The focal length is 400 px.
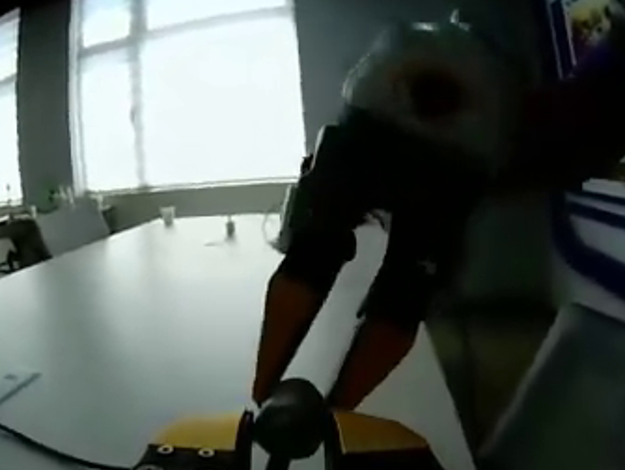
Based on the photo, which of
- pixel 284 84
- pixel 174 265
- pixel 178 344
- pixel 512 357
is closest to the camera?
pixel 178 344

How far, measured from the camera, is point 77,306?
2.455 feet

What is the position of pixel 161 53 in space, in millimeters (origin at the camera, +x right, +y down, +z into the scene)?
(-1052, -1296, 2437)

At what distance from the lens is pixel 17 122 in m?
2.643

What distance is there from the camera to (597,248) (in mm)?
1614

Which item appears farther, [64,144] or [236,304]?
[64,144]

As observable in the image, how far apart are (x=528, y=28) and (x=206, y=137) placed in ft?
7.464

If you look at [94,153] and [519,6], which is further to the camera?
[94,153]

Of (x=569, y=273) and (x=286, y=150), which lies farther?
(x=286, y=150)

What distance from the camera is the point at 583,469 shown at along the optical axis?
200 millimetres

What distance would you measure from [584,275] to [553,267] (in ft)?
1.339

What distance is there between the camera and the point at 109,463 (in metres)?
0.304

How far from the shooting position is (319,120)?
7.671 ft

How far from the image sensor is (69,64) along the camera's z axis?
97.86 inches

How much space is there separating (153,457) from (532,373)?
328 mm

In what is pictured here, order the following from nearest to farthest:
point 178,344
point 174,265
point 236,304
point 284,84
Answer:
1. point 178,344
2. point 236,304
3. point 174,265
4. point 284,84

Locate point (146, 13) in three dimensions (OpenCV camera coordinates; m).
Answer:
(-1.195, -1.638, 2.390)

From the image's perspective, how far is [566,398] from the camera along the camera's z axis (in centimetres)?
24.6

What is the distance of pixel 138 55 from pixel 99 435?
2.805m

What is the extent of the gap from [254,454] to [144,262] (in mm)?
933

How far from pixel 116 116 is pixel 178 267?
2.087m

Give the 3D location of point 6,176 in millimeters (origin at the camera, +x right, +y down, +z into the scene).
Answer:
(-2804, -551, 2809)

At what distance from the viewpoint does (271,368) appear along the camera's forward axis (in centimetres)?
13.3
